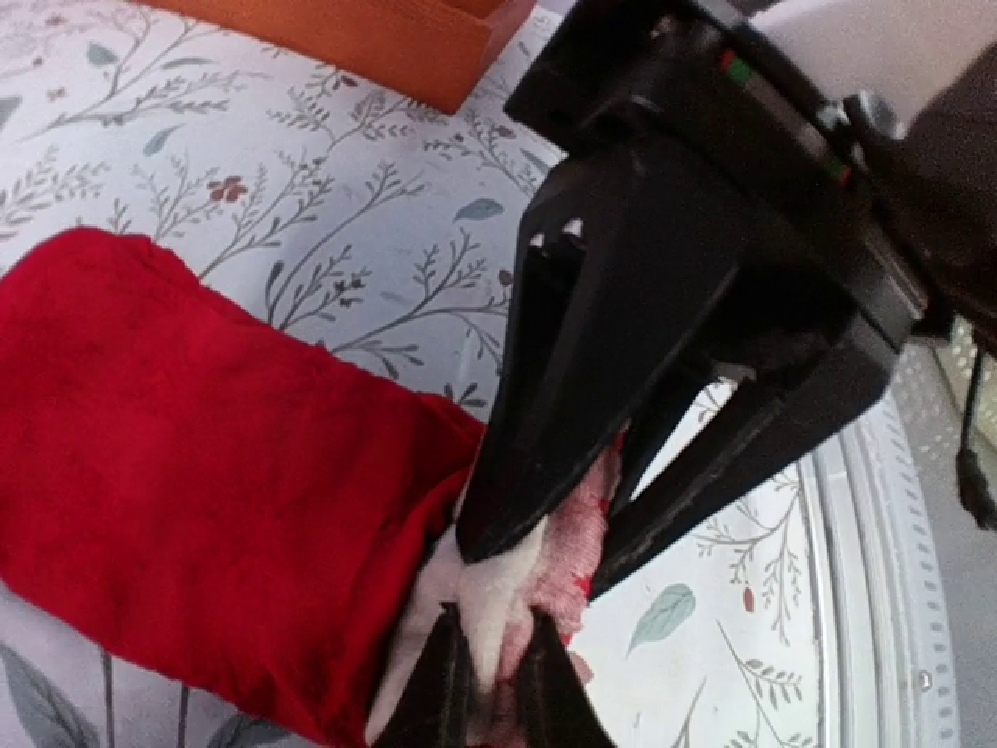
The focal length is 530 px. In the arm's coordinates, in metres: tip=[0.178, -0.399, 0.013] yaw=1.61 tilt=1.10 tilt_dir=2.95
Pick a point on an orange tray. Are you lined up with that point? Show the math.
Orange tray: at (427, 50)
Where the gripper would land, going straight down: (459, 642)
Gap right in the picture ≈ -0.034 m
Gap up in the picture ≈ 0.228 m
Picture right, in the arm's axes = (cos(yaw), sin(yaw)) = (cos(1.61), sin(1.61)) = (-0.039, 0.999)
Picture up, in the arm's axes = (-sin(yaw), cos(yaw)) = (-0.999, -0.039)
Move = gap right × picture right + gap up × picture up = -0.034 × (-0.039, 0.999) + 0.228 × (-0.999, -0.039) = (-0.226, -0.043) m
Goal = tip + move = (0.178, -0.399) + (-0.226, -0.043) = (-0.048, -0.442) m
Distance to move = √((-0.226)² + (-0.043)²) = 0.230 m
Lined up (within 0.02 m)? 0.230 ≥ 0.02, so no
